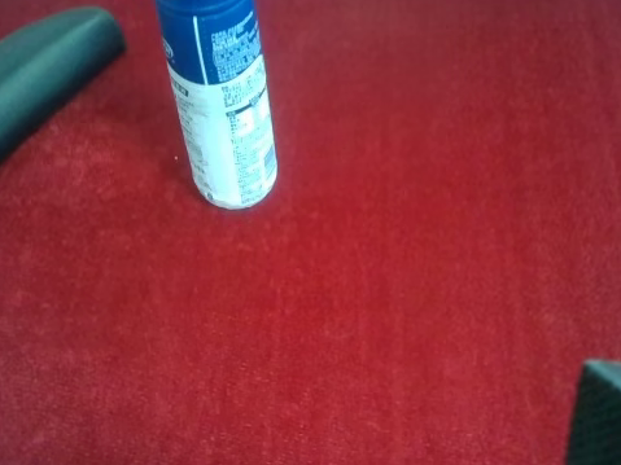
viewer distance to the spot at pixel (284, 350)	41.9 cm
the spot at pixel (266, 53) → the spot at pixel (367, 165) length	12.2 cm
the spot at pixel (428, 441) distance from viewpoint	38.7 cm
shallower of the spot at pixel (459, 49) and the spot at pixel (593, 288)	The spot at pixel (593, 288)
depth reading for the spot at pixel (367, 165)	49.2 cm
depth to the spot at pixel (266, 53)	55.5 cm
